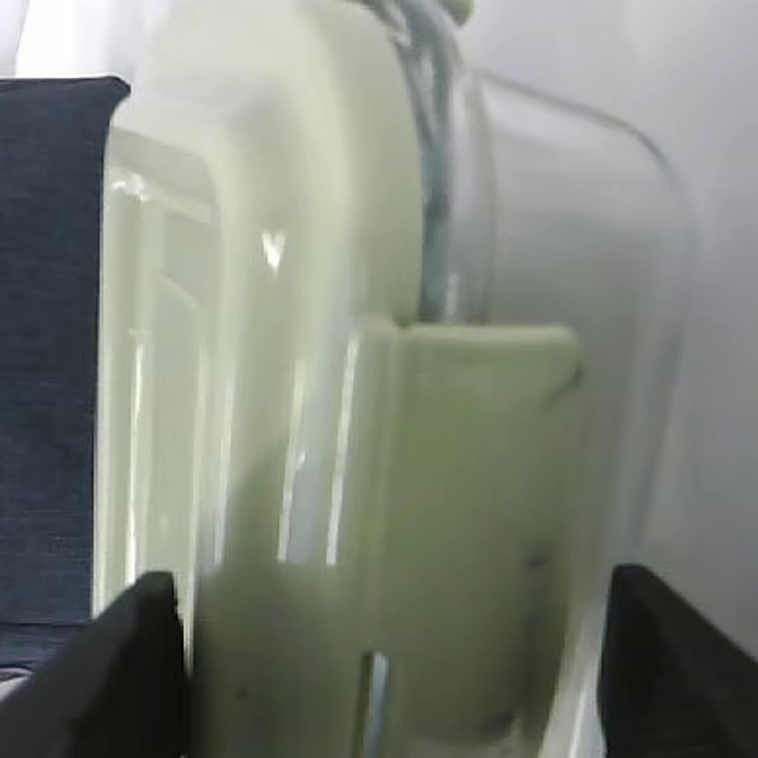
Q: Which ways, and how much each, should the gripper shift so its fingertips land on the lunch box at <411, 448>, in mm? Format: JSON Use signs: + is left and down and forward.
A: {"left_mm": -2, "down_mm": -37, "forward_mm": -24}
